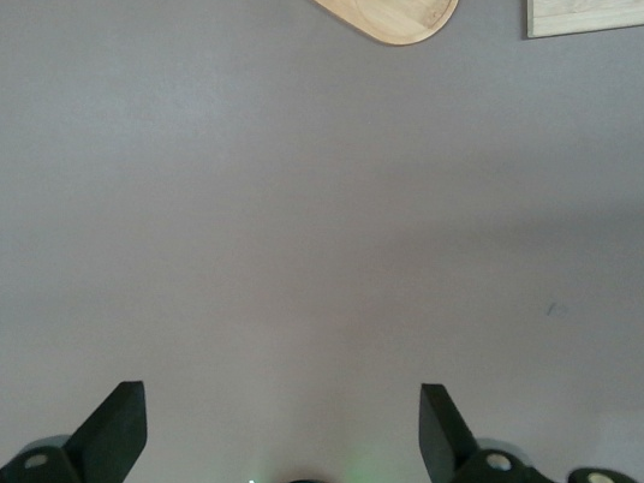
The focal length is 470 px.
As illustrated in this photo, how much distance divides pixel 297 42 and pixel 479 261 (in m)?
0.37

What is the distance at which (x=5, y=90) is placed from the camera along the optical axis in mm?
589

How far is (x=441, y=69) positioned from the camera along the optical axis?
1.900ft

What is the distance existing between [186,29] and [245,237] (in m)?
0.27

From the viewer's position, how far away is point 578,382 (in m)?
0.68

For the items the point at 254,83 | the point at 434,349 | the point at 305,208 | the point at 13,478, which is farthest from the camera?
the point at 434,349

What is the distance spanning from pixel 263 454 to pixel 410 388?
24.8cm

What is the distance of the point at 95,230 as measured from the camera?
63.4 cm

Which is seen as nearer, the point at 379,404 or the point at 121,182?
the point at 121,182

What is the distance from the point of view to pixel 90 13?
1.859ft

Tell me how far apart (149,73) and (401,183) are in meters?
0.35

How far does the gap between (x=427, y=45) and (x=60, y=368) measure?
0.69 m

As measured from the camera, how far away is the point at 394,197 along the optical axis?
2.030 ft

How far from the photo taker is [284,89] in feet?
1.93

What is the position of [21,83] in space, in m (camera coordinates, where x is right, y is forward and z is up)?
(-0.391, 0.587, 0.205)

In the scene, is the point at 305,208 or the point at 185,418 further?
the point at 185,418

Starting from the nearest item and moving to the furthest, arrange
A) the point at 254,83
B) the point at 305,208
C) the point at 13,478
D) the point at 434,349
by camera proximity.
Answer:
the point at 13,478 < the point at 254,83 < the point at 305,208 < the point at 434,349

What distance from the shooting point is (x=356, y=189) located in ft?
2.02

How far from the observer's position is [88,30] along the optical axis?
57.1 centimetres

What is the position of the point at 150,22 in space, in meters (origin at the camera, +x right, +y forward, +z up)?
(-0.213, 0.568, 0.274)

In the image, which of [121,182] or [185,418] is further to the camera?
[185,418]

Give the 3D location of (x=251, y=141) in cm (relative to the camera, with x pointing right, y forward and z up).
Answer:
(-9.2, 60.3, 13.1)

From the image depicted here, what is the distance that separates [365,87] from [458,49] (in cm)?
12.2
